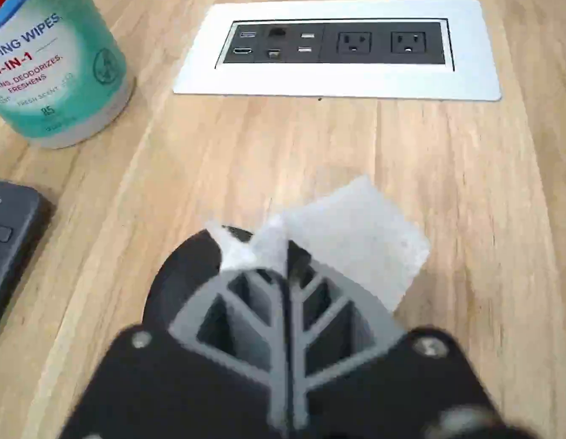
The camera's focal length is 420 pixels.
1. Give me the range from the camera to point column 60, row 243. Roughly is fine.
27 centimeters
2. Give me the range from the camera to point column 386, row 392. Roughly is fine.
7 centimeters
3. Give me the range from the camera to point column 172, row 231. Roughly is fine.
26 centimeters
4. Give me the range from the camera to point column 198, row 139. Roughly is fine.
29 centimeters
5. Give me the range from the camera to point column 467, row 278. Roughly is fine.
22 centimeters
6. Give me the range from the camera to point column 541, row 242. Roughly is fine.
22 centimeters
